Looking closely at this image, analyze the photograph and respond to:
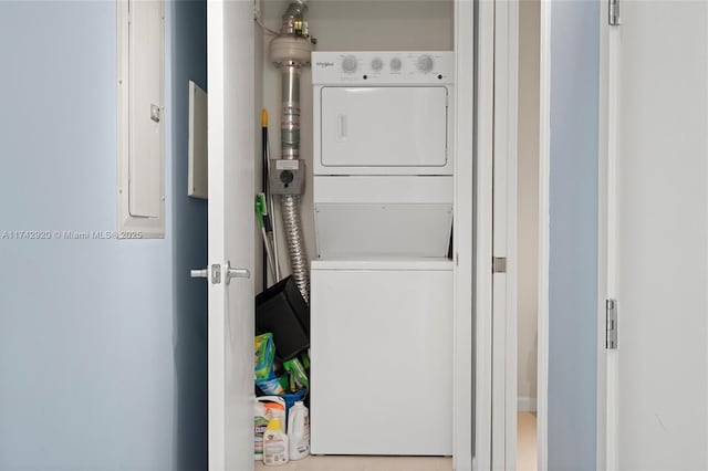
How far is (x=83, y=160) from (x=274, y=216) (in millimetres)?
1967

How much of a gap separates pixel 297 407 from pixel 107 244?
1507mm

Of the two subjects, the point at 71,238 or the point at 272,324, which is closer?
the point at 71,238

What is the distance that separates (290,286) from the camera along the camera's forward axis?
3.03 metres

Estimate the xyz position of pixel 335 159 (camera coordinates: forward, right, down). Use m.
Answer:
(2.82, -0.08, -0.33)

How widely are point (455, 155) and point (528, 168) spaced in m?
1.26

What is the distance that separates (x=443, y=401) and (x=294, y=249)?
3.48 feet

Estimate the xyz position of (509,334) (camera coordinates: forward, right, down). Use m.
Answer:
(2.19, 0.53, 0.34)

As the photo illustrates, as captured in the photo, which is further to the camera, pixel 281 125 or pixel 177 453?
pixel 281 125

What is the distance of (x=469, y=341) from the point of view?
245 cm

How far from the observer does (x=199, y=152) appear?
7.39 feet

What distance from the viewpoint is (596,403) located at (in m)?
1.08

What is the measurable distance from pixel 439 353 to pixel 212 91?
4.90ft

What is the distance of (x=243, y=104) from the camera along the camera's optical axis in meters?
2.15

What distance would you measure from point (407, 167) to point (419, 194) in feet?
0.42

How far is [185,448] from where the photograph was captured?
214 centimetres

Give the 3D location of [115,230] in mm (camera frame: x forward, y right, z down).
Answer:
(1547, -573, -12)

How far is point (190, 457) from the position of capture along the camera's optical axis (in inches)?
87.6

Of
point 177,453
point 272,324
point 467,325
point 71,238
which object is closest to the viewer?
point 71,238

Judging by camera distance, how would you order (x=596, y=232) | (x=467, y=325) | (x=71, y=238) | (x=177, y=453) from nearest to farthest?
(x=596, y=232)
(x=71, y=238)
(x=177, y=453)
(x=467, y=325)

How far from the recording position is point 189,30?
225 centimetres

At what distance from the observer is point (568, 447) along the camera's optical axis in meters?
1.25

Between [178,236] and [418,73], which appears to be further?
[418,73]
